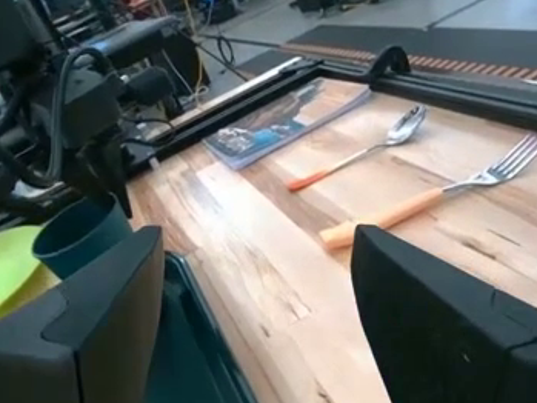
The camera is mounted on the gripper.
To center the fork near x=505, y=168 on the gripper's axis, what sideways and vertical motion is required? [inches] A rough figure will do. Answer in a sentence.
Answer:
In the gripper's own frame, pointing the fingers straight at the fork near x=505, y=168 calls for a shift of 10 inches right and 4 inches down.
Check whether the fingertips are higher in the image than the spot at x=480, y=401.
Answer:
Yes.
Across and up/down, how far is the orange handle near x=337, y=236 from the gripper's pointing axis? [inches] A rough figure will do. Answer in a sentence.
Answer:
In the gripper's frame, pointing the fingers straight at the orange handle near x=337, y=236 calls for a shift of 4 inches right and 6 inches down.
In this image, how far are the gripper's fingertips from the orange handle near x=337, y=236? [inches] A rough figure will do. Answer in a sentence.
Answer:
The orange handle near x=337, y=236 sits 14 inches from the gripper's fingertips.
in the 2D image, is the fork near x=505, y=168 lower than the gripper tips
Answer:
No.
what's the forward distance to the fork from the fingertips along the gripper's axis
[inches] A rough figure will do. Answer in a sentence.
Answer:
The approach depth from the fingertips to the fork is about 12 inches.
